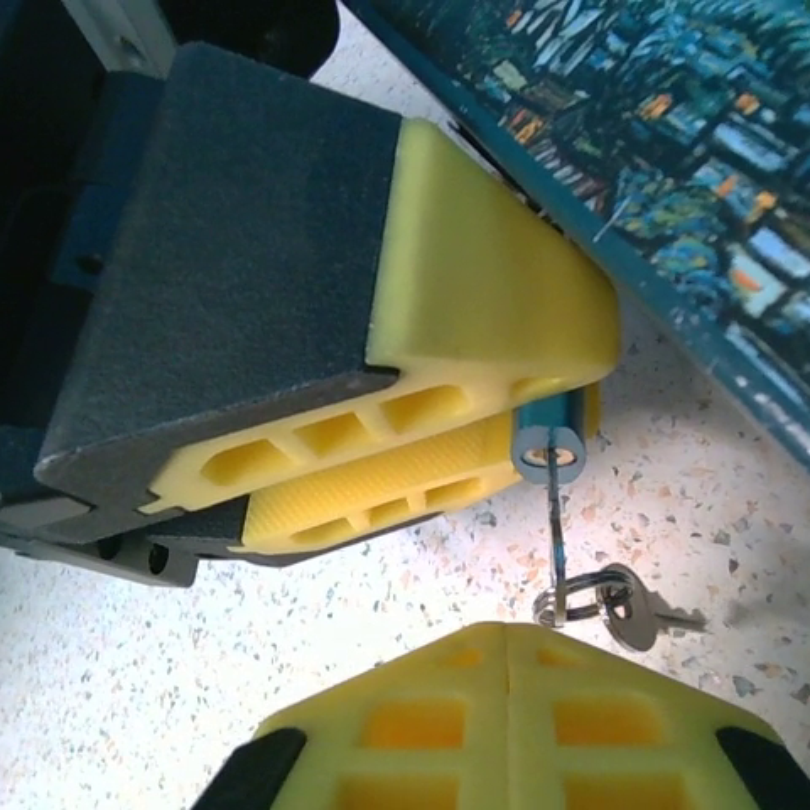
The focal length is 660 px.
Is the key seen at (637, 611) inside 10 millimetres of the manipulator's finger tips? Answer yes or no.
no
